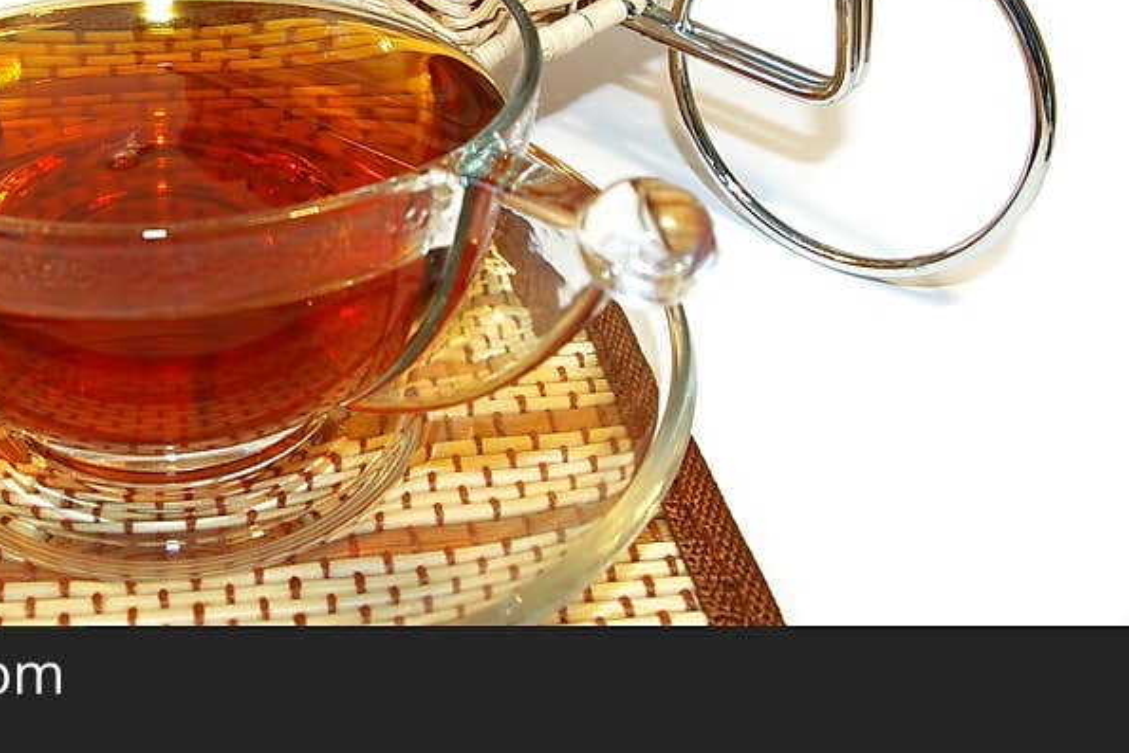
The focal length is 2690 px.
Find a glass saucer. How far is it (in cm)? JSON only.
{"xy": [378, 562], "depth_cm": 34.3}
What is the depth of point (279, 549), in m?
0.34
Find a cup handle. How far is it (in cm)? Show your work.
Pixel: (547, 277)
Edge pixels: (350, 406), (684, 190)
Apparent size = sqrt((684 - 350)^2 + (406 - 190)^2) = 398 px
Physical size ≈ 5.0 cm
Distance = focal length * physical size / apparent size = 2690 * 5.0 / 398 = 33.8 cm
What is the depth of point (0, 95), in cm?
38.0
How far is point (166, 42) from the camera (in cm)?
39.2
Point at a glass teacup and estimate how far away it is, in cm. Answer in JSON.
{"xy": [185, 213], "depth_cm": 36.8}
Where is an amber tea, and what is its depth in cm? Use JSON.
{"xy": [177, 192], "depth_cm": 37.3}
